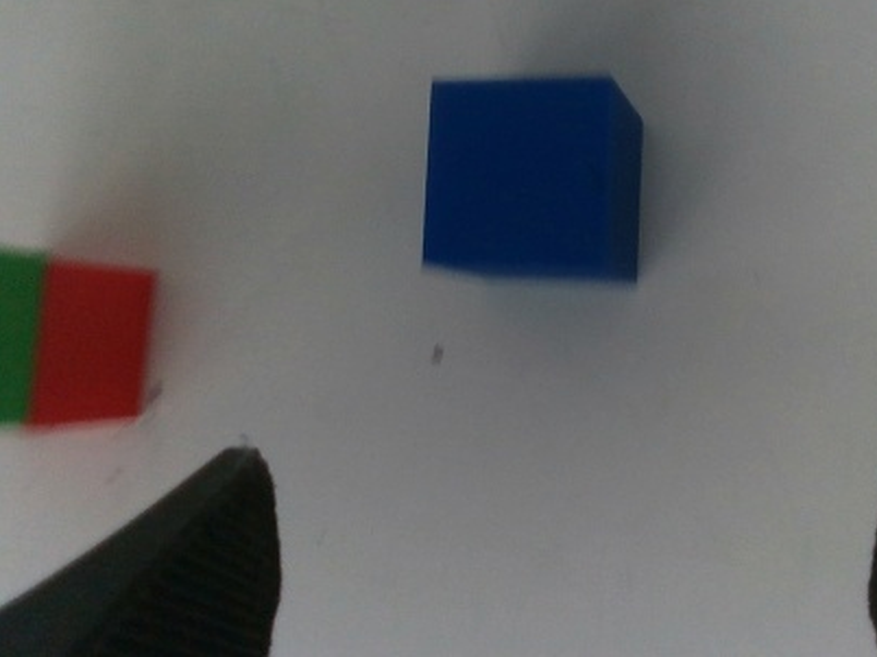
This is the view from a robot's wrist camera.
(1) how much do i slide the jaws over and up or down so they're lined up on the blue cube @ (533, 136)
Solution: 0.1 inches left and 0.6 inches up
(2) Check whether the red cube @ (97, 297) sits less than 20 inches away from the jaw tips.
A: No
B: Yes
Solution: B
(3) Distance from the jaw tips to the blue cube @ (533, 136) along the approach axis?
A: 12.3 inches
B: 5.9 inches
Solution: B
